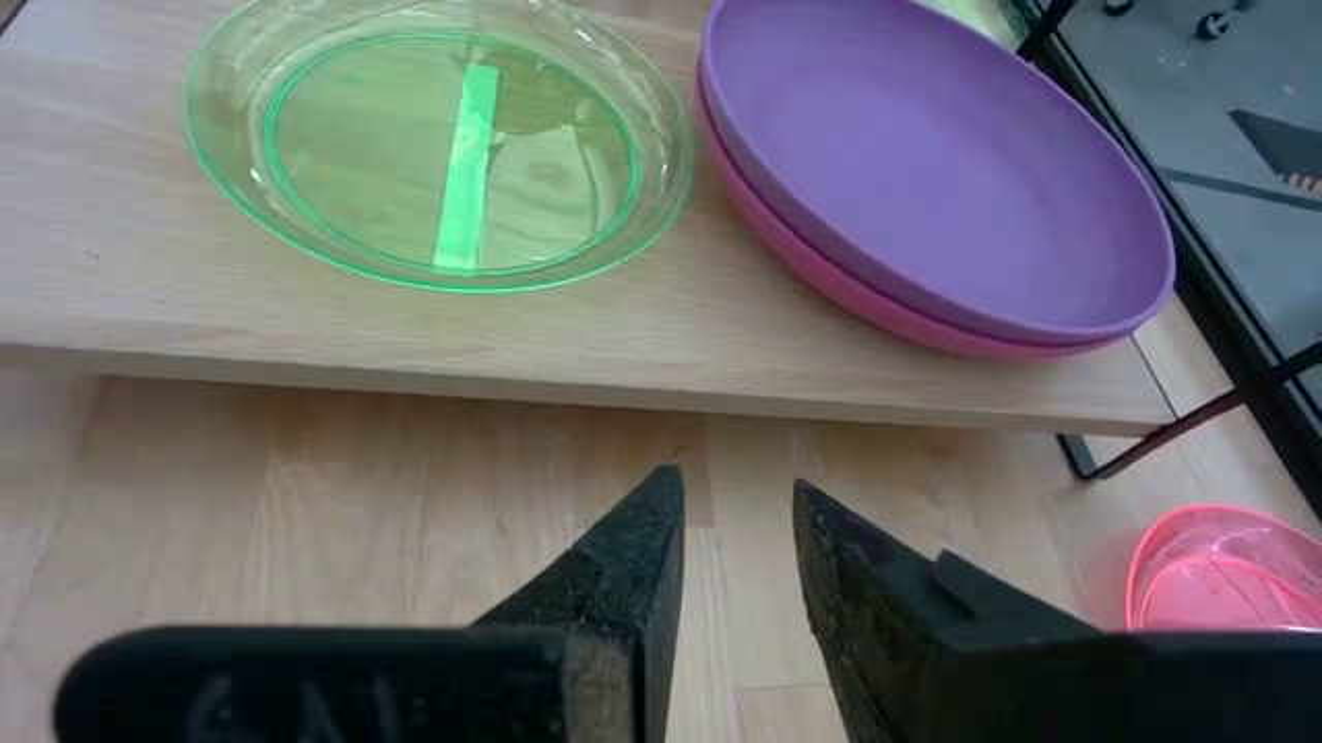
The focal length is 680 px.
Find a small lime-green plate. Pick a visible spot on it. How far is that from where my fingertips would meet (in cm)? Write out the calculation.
Where the fingertips would meet: pixel (729, 489), depth ≈ 10.9 cm
Small lime-green plate: pixel (443, 137), depth ≈ 22.6 cm
Forward = object depth - fingertip depth = 22.6 - 10.9 = 11.7 cm
Right of the fingertips ≈ -8.5 cm
Down from the fingertips ≈ -9.9 cm
Total distance = sqrt(forward^2 + right^2 + down^2) = sqrt(11.7^2 + (-8.5)^2 + (-9.9)^2) = 17.5 cm
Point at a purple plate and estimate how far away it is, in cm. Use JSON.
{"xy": [920, 153], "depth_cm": 28.2}
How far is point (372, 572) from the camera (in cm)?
18.8
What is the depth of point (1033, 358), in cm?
20.9
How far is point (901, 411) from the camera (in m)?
0.216
